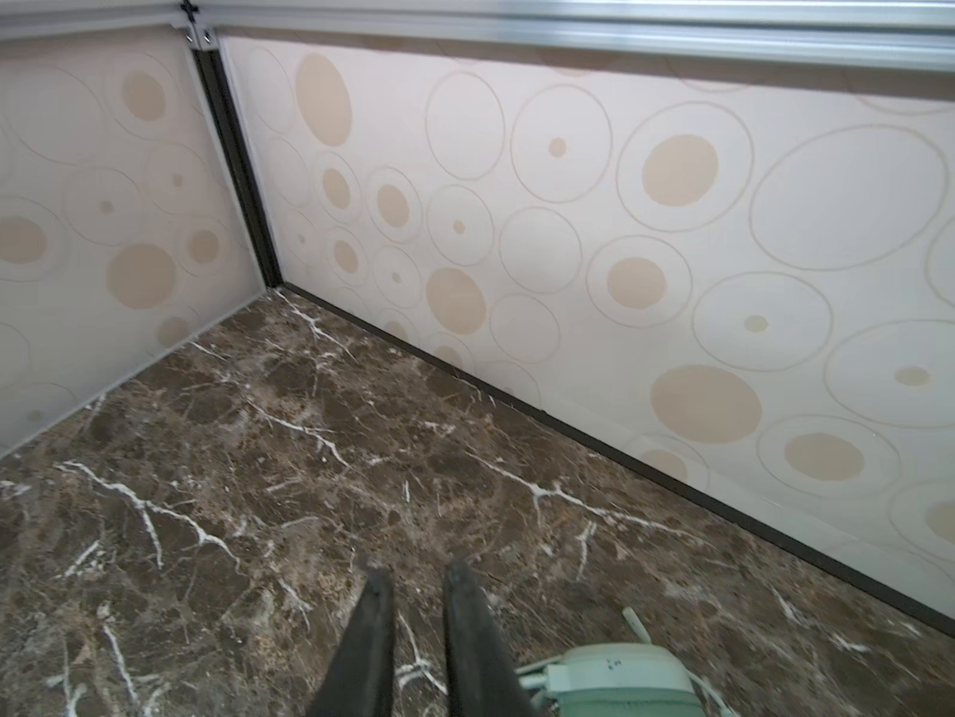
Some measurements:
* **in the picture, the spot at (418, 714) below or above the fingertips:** below
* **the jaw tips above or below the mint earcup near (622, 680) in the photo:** above
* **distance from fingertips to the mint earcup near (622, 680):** 29.2 cm
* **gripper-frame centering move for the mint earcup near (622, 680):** right: 14.6 cm; down: 23.6 cm
